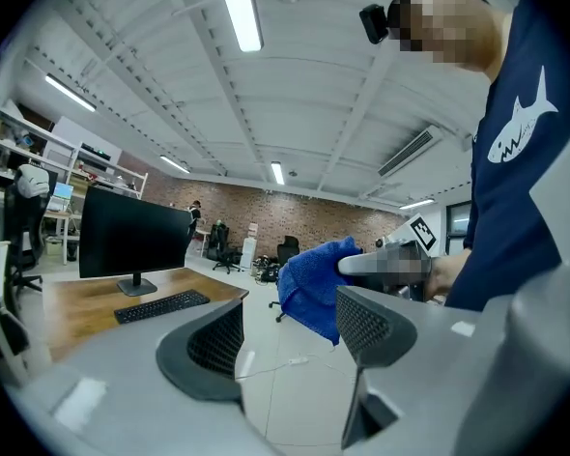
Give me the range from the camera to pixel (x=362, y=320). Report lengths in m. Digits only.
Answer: 0.06
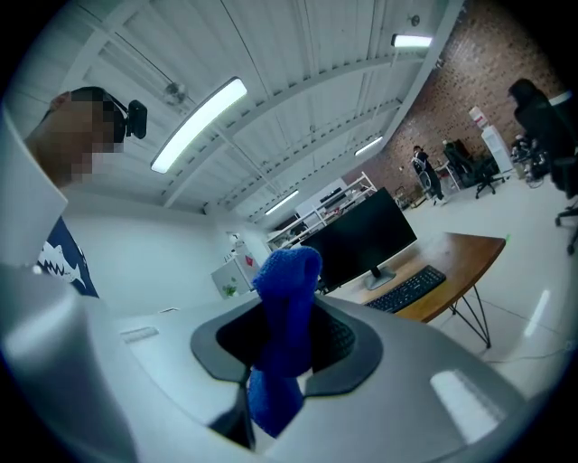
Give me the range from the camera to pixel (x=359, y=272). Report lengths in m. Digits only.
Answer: 0.73
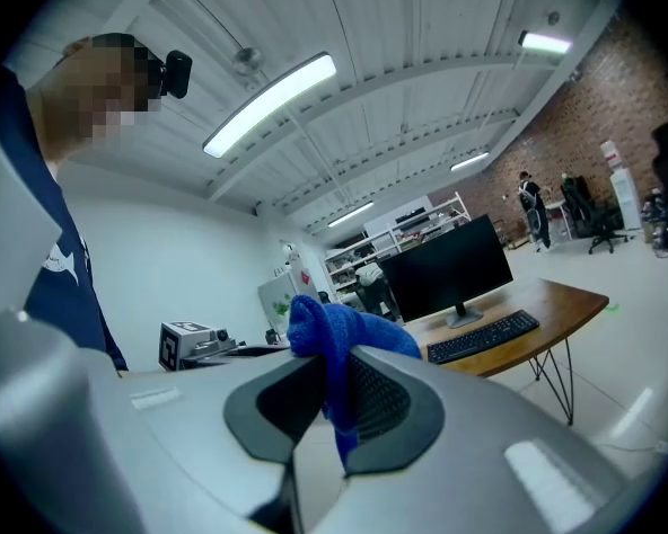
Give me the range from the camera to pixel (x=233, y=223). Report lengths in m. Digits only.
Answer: 2.17
